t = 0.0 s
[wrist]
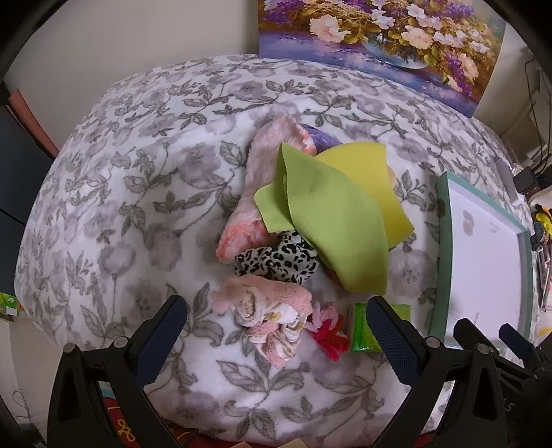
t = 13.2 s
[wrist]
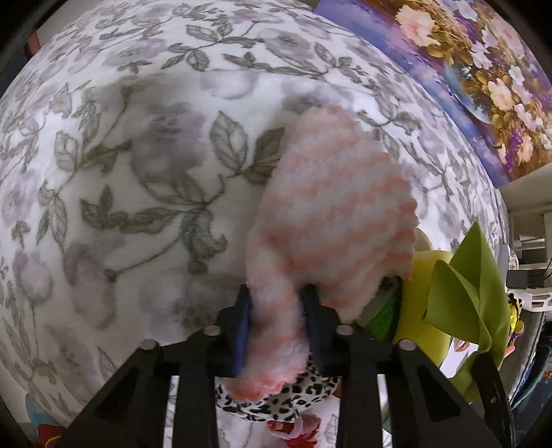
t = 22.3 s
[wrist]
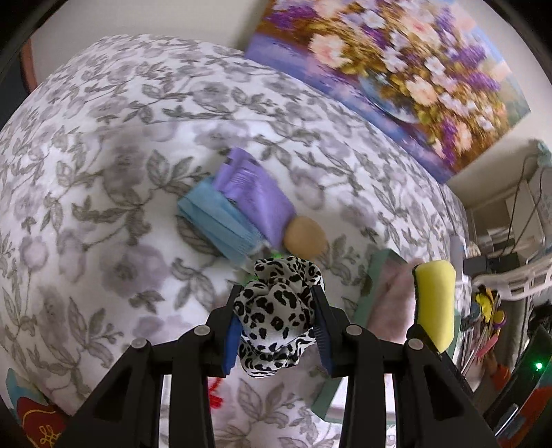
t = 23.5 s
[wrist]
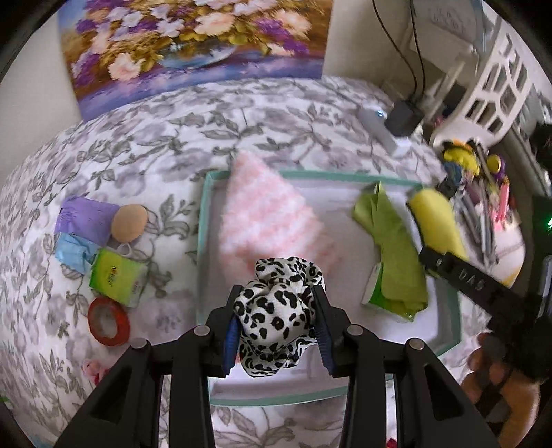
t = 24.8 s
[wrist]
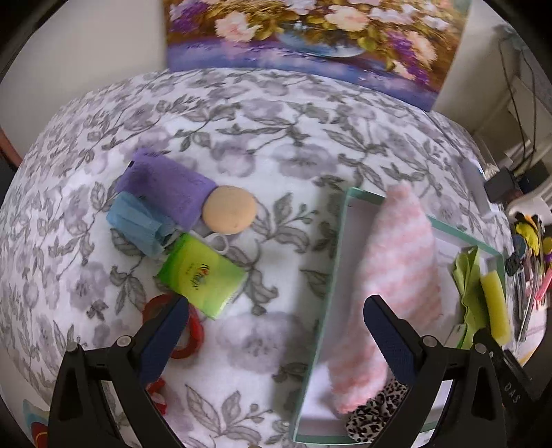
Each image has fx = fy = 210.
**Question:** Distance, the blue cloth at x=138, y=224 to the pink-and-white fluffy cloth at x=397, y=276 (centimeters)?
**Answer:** 22.8cm

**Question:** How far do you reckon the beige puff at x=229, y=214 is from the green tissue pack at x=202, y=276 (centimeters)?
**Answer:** 6.1cm

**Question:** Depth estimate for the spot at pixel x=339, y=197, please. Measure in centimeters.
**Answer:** 22.0cm

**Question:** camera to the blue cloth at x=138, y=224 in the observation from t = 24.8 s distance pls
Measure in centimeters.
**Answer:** 16.5cm

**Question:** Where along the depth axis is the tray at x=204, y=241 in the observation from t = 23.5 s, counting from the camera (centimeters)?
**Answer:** 20.0cm

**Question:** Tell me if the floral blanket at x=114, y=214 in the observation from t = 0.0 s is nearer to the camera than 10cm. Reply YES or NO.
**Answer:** NO

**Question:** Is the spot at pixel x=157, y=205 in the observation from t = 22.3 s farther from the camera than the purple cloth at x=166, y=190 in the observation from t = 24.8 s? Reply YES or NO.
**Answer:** YES

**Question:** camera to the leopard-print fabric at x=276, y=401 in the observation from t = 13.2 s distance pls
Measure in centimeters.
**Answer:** 8.6cm

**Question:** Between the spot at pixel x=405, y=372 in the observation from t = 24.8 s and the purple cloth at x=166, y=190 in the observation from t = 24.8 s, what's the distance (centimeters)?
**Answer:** 21.1cm

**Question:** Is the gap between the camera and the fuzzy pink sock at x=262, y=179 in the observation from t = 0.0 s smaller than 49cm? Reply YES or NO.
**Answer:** YES

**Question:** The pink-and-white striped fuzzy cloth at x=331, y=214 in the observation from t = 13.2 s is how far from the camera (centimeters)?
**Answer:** 10.4cm

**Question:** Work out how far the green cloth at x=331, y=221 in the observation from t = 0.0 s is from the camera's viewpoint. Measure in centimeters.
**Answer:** 15.3cm

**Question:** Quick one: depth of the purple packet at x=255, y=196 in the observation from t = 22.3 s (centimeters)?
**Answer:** 19.8cm

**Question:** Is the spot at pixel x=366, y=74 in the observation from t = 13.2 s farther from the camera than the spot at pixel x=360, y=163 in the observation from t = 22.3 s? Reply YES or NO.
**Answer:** NO

